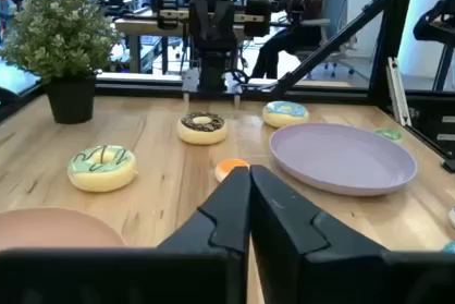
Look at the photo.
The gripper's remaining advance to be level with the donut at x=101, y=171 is 0.266 metres.
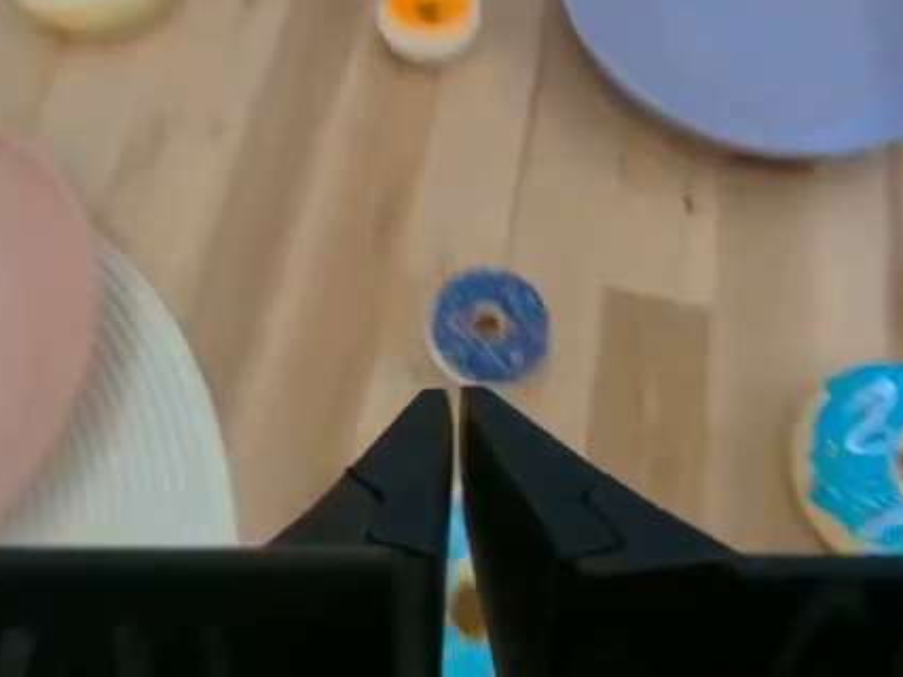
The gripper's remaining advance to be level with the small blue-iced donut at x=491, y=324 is 0.150 metres.
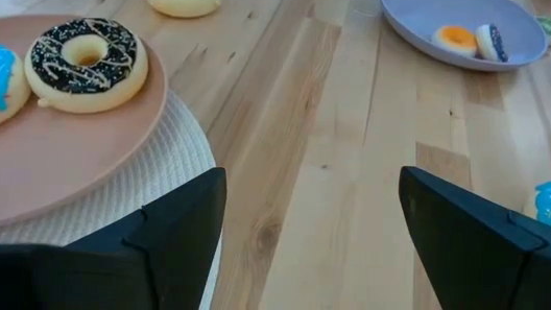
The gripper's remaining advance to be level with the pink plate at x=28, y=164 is 0.097 metres.
